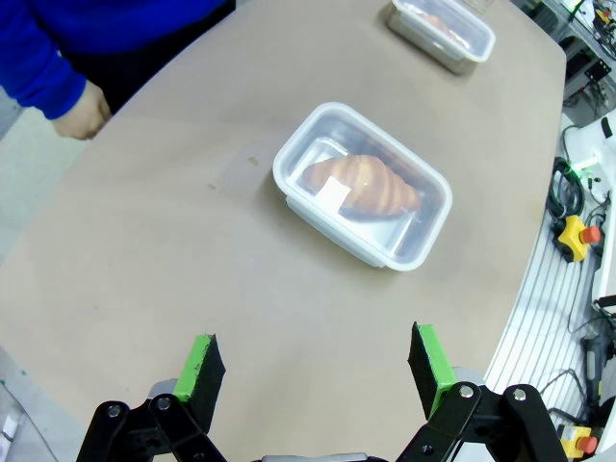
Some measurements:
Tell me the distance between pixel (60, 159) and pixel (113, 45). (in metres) 1.154 m
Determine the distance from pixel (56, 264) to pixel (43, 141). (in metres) 1.329 m
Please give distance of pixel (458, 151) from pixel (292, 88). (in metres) 0.260 m
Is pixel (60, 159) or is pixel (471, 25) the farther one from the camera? pixel (60, 159)
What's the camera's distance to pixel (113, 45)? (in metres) 0.378 m
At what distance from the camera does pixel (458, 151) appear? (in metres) 0.480 m
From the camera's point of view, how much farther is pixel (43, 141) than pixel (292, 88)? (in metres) 0.763 m
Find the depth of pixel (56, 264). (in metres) 0.331 m
